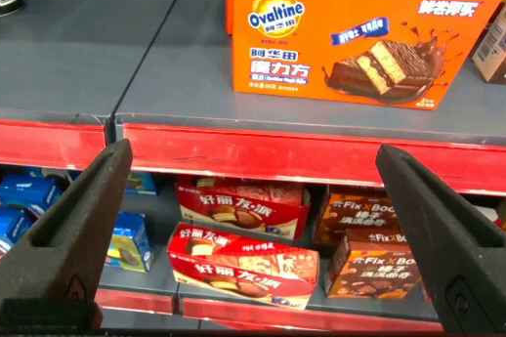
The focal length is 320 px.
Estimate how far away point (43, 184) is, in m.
0.57
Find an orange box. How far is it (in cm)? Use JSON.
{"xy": [362, 44], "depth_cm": 23.0}
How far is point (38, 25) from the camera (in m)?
0.38
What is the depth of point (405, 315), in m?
0.52
